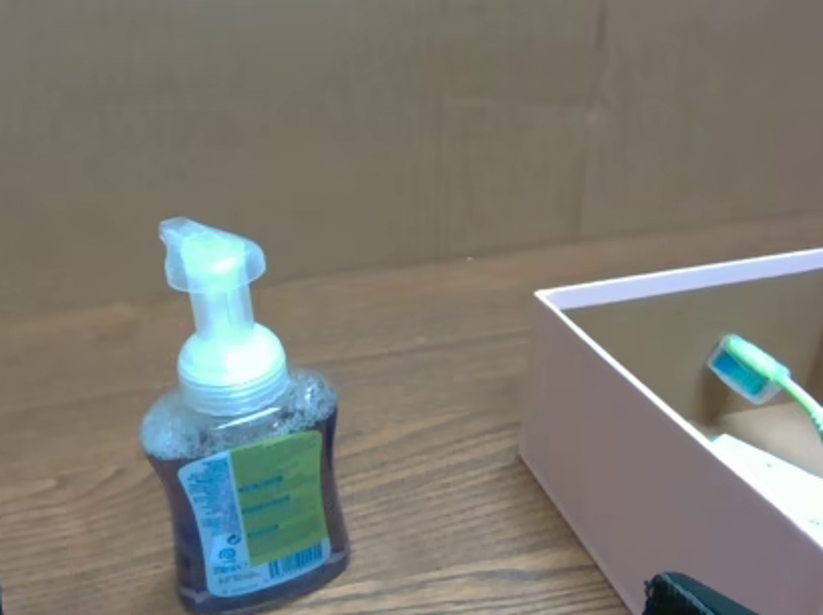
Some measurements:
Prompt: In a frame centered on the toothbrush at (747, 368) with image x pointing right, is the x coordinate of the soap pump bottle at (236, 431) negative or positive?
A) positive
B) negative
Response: B) negative

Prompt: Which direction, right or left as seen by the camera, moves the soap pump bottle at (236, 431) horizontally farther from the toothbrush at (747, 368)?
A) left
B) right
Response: A) left

